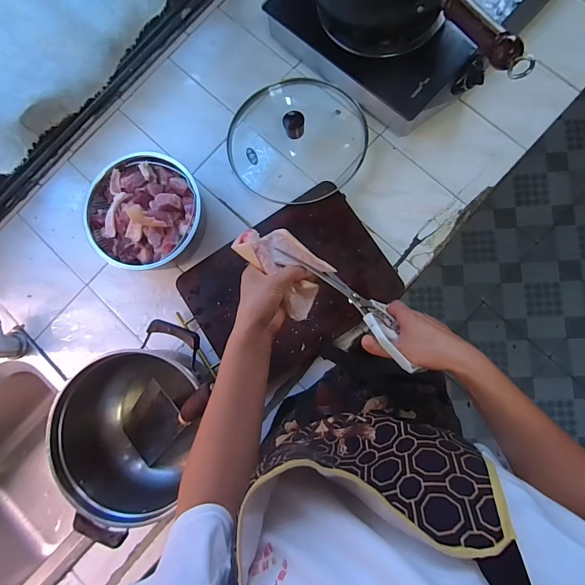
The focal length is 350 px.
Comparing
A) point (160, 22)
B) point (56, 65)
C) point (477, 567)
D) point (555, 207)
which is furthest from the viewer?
point (555, 207)

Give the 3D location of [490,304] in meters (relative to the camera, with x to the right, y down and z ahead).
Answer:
(0.723, 0.044, 1.292)

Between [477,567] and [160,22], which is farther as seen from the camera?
[160,22]

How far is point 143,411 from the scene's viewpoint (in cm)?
57.7

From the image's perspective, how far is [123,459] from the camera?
59.4 centimetres

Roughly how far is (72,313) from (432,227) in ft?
2.293

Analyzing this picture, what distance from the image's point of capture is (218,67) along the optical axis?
0.756m

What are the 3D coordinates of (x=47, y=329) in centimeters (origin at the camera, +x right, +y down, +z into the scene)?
(-47.6, 7.2, 68.7)

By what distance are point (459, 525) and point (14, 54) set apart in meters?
0.820

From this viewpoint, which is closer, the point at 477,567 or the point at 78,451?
the point at 477,567

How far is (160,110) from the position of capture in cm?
74.0

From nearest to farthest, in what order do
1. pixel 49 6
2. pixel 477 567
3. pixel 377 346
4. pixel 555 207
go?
pixel 477 567 → pixel 377 346 → pixel 49 6 → pixel 555 207

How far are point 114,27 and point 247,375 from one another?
657 millimetres

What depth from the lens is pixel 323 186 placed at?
0.646 metres

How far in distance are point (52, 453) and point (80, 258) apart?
0.355 m

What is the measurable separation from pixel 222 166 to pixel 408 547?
0.635 m

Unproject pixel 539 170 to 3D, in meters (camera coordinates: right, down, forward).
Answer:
(0.928, -0.456, 1.330)

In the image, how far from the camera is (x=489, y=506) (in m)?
0.244

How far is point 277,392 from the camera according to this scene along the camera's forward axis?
645 millimetres

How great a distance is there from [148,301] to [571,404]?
1.402 metres

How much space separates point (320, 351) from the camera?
62.1 centimetres

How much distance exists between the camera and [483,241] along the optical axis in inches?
51.42

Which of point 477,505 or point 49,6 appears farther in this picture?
point 49,6
